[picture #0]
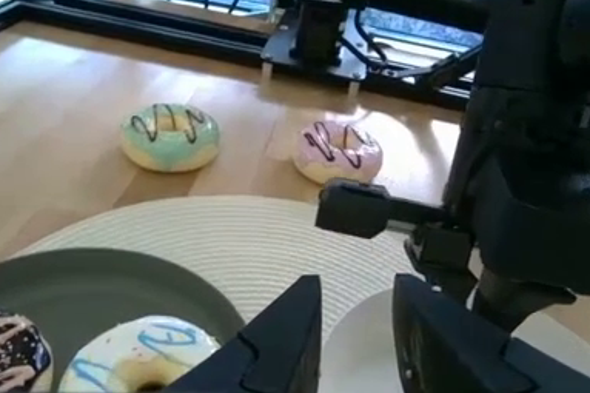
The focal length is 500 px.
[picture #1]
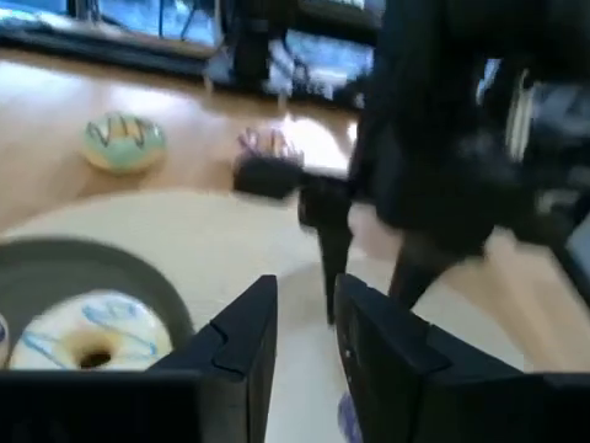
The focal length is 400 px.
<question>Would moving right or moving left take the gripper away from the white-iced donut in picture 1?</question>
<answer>right</answer>
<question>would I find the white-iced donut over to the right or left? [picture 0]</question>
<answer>left</answer>
